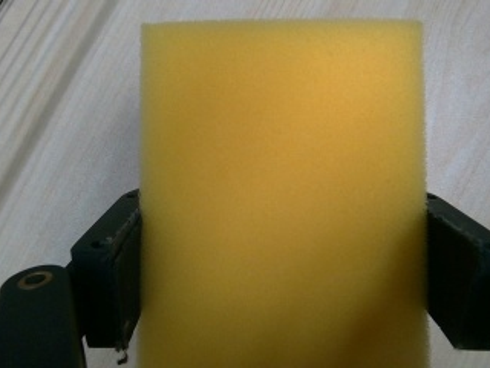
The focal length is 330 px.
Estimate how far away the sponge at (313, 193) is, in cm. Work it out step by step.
Real span ≈ 6.6 cm
Opposite edges: (141, 193), (424, 193)
Span in pixels = 424 − 141 = 283 px
Depth = focal length × real span / span in pixels = 330 × 6.6 / 283 = 7.7 cm
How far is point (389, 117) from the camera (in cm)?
7.2
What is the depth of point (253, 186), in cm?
7.1
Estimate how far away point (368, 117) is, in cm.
7.1
